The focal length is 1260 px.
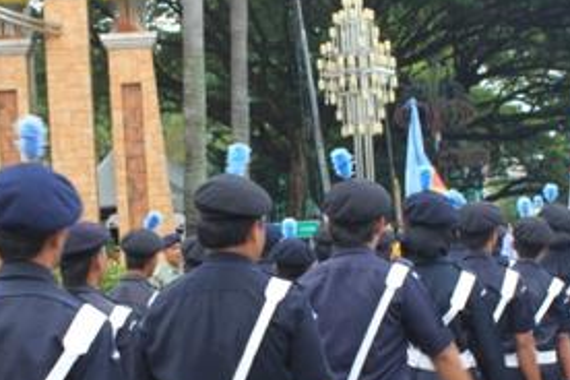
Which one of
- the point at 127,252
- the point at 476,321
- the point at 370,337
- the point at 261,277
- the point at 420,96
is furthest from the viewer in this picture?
the point at 420,96

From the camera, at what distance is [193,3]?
20.5 metres

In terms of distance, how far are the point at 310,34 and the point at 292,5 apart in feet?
3.98

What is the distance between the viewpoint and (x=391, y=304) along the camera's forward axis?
17.3 feet

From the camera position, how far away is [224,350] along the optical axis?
4264 mm

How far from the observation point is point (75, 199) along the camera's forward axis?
3804mm

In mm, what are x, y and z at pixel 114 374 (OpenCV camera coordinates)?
(-487, 528, 3569)

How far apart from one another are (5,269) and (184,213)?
2004 cm

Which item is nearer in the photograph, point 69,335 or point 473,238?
point 69,335

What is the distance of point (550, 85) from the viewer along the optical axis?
3640cm

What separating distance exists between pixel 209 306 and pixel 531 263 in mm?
4232

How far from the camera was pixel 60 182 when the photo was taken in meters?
3.78

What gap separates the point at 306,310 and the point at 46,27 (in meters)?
12.7

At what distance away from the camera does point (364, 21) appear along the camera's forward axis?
21.1m

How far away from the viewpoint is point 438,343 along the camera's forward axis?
17.1 feet

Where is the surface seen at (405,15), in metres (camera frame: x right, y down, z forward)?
(3.08, -4.44, 32.76)

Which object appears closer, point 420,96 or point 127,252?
point 127,252

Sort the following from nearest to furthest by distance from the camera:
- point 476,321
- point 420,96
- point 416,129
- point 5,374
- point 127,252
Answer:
point 5,374
point 476,321
point 127,252
point 416,129
point 420,96

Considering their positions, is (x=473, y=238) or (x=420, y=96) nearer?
(x=473, y=238)

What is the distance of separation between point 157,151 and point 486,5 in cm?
1624

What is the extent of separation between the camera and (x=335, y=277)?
5.39m

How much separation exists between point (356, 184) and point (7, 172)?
2.12 meters

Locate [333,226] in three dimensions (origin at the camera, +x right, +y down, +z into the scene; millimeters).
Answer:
(207, 155, 5397)
